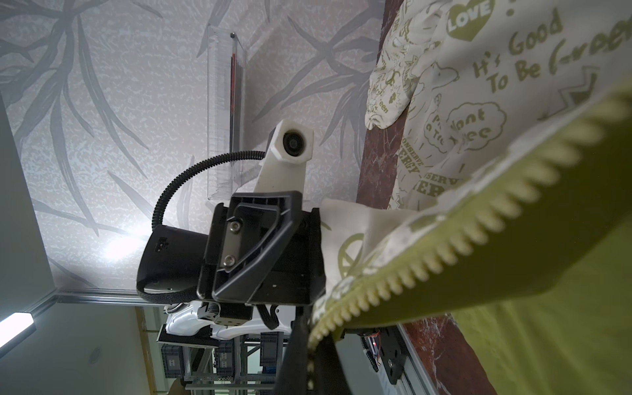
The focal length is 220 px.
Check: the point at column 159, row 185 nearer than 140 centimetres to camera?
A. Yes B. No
A. Yes
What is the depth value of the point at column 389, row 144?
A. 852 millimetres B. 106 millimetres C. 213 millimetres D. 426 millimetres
D. 426 millimetres
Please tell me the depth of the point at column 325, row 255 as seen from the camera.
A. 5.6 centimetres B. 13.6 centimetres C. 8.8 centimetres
B. 13.6 centimetres
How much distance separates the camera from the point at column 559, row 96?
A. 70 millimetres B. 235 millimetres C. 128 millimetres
C. 128 millimetres
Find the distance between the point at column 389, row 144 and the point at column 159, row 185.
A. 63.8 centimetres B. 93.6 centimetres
A. 63.8 centimetres
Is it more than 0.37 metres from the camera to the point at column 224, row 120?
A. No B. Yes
B. Yes
